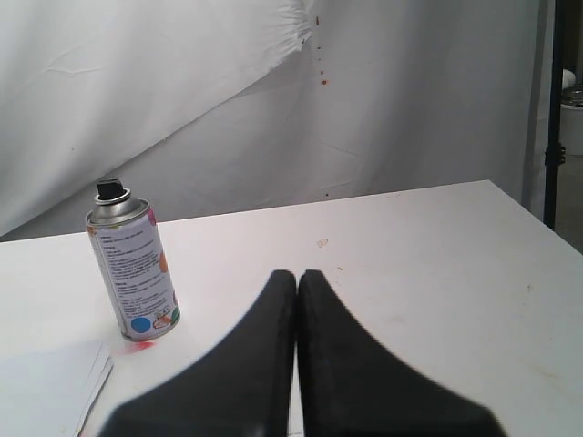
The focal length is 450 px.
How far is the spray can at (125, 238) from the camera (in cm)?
44.2
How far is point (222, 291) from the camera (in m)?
0.511
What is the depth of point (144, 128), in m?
0.926
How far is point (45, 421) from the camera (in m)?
0.367
